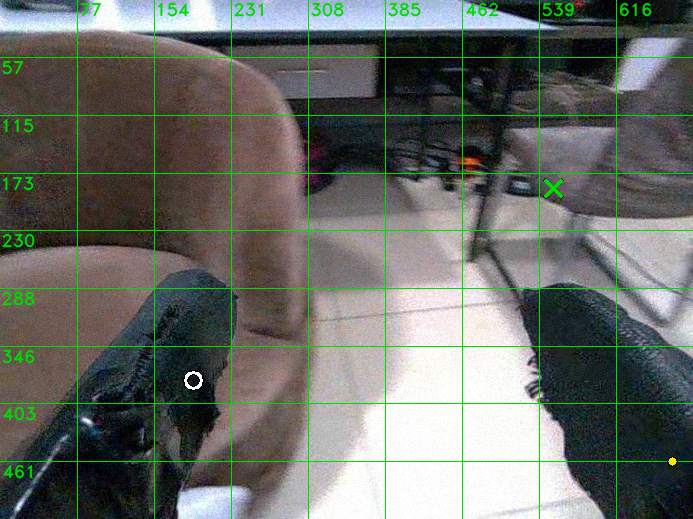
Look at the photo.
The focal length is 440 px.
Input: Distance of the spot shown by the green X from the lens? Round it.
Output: 41 in.
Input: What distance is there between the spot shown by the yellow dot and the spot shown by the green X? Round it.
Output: 43 in.
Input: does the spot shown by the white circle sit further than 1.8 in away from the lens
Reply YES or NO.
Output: YES.
